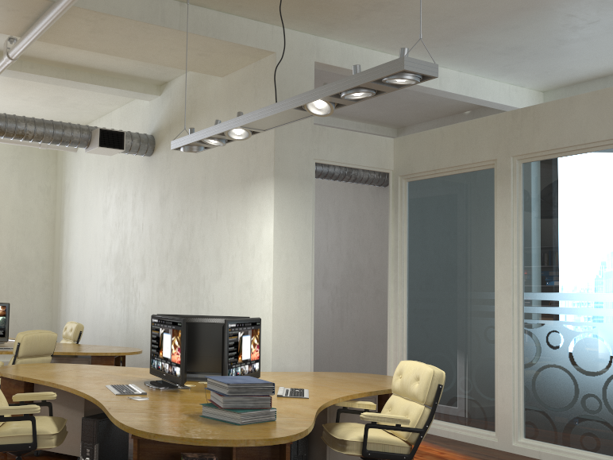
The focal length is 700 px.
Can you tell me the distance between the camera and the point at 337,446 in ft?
16.9

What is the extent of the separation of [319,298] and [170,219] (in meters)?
5.33

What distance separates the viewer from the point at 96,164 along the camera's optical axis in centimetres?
1159

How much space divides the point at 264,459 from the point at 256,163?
14.6 ft

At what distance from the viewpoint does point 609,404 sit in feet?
22.6

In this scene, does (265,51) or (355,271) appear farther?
(355,271)

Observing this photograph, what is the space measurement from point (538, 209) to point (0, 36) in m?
6.13

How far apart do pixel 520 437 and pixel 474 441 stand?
499 mm

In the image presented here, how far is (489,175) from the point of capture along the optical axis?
26.2 ft

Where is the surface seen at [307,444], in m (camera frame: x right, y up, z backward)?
(0.01, -1.83, -6.09)

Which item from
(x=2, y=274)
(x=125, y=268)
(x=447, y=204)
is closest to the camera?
(x=447, y=204)

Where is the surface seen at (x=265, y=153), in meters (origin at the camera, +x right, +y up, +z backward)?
(-0.45, 0.84, -7.89)

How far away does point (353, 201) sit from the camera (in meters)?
13.6

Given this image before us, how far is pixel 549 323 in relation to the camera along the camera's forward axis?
24.1 feet

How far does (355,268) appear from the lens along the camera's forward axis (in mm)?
13461

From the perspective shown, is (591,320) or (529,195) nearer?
(591,320)

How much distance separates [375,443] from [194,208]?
186 inches

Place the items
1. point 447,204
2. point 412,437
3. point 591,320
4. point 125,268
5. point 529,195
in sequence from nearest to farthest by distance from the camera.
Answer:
point 412,437
point 591,320
point 529,195
point 447,204
point 125,268

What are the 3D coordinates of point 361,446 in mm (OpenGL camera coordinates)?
(370, -1493, -4999)

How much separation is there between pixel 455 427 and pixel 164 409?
4.50 m

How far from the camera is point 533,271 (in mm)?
7527

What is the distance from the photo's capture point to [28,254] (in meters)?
12.6

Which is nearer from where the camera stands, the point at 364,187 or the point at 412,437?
the point at 412,437
